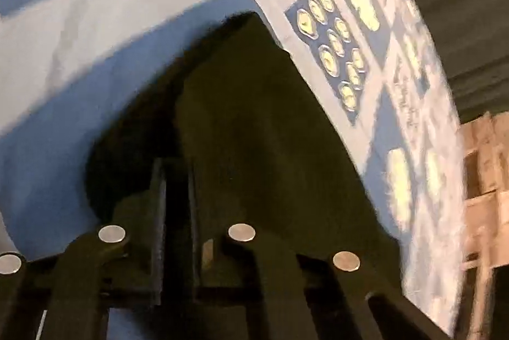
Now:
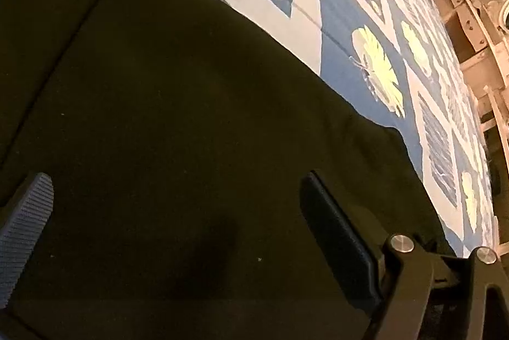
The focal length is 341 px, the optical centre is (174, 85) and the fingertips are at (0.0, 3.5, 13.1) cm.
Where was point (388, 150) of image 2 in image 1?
[388, 257]
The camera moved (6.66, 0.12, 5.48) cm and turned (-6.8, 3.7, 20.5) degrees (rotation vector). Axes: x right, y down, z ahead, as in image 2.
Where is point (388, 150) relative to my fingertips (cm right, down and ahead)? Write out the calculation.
Match in image 1: (388, 257)
Lens distortion: too large to triangulate
Estimated depth ≈ 24.6 cm
Right of the camera ≈ 18.3 cm
Down from the camera ≈ 5.6 cm
From the fingertips = (right, down, depth) − fingertips = (18.3, 5.6, 24.6) − (0.0, 3.5, 13.1) = (18.3, 2.1, 11.5) cm
Between the fingers? no
